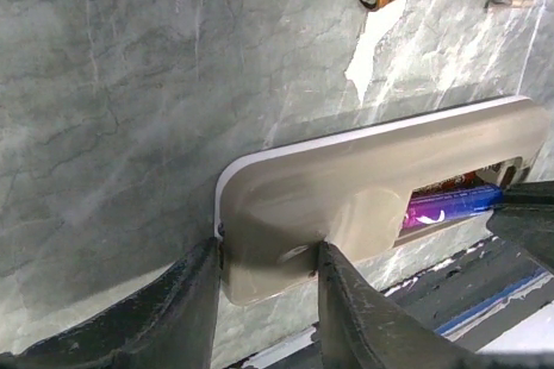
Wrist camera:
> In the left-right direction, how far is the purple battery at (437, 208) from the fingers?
55 millimetres to the right
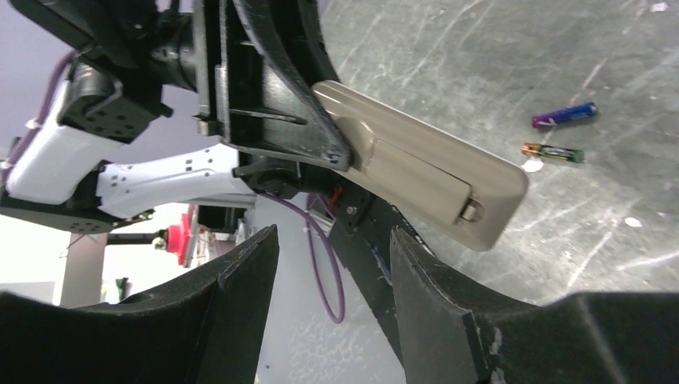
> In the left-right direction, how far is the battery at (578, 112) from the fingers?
175 millimetres to the right
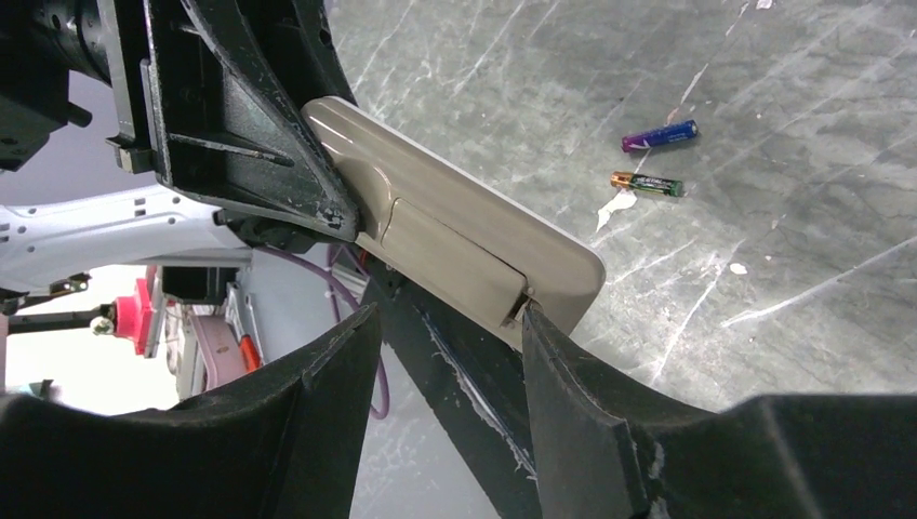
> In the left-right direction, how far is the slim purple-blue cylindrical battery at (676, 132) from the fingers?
126 millimetres to the right
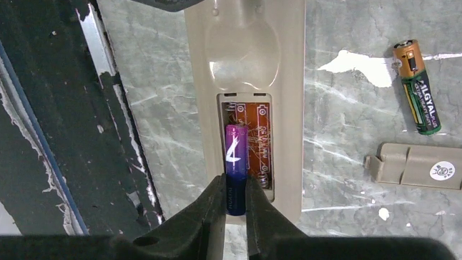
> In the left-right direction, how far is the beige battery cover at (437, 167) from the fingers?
99 millimetres to the right
